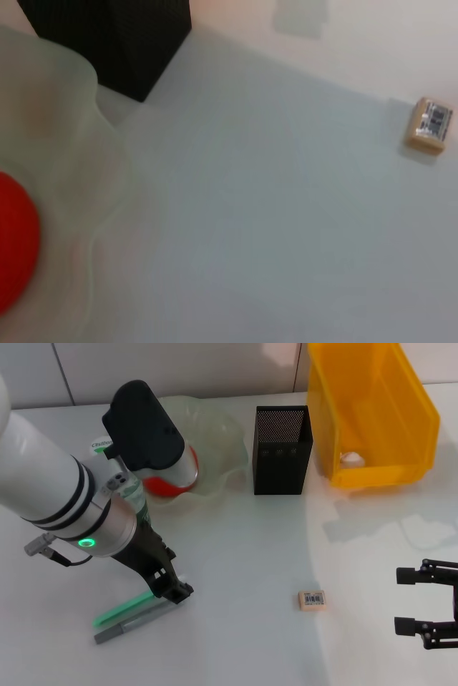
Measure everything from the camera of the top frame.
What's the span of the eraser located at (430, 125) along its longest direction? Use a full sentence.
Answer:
The maximum extent of the eraser located at (430, 125) is roughly 3.5 cm.
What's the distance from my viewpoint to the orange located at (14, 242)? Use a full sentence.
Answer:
The camera sees the orange located at (14, 242) at a depth of 23.5 cm.
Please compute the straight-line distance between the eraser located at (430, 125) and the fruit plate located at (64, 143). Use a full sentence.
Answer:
Measured in 3D, the distance from the eraser located at (430, 125) to the fruit plate located at (64, 143) is 23.0 cm.
